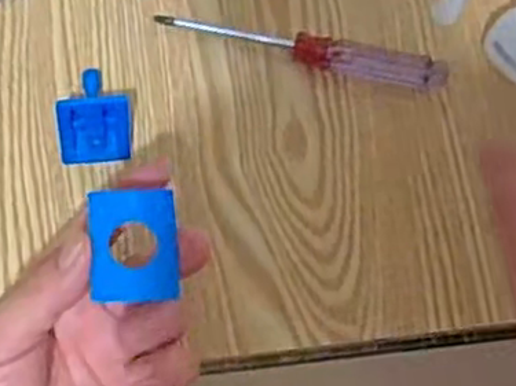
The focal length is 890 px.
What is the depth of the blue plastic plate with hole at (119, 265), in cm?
32.3
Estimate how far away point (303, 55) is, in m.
0.46
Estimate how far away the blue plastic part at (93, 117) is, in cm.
44.0
